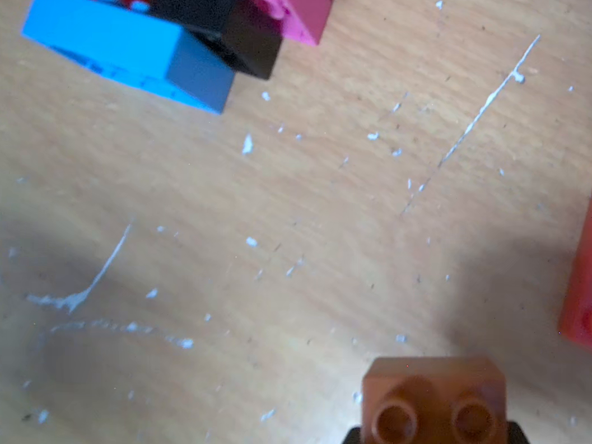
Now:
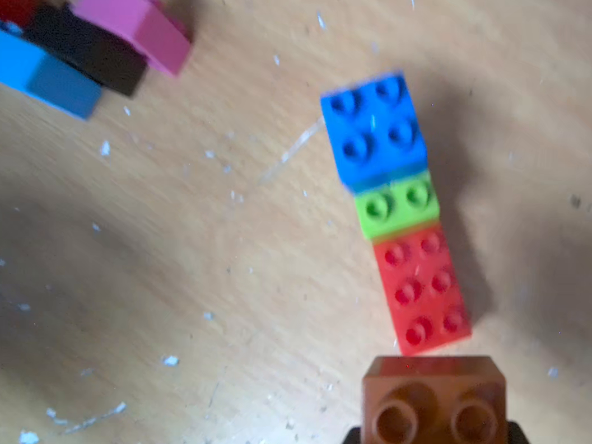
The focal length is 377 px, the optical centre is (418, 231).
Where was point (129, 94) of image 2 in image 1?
[267, 74]
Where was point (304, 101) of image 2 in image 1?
[483, 51]
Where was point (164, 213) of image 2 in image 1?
[328, 215]
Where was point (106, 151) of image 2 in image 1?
[248, 148]
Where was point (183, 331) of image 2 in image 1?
[374, 359]
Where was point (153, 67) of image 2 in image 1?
[291, 36]
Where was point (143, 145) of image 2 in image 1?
[289, 135]
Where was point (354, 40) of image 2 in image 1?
out of view
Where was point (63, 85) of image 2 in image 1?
[199, 71]
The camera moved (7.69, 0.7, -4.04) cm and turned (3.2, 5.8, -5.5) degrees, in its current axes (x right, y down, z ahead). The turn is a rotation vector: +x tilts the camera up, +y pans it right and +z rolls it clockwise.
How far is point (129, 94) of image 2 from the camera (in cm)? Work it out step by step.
Same point in image 1: (267, 74)
Lens distortion: small, but non-square pixels can throw off triangulation
Depth by eye ≈ 19.6 cm
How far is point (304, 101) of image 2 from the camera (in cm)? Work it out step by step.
Same point in image 1: (483, 51)
Lens distortion: small, but non-square pixels can throw off triangulation
Depth by eye ≈ 19.8 cm
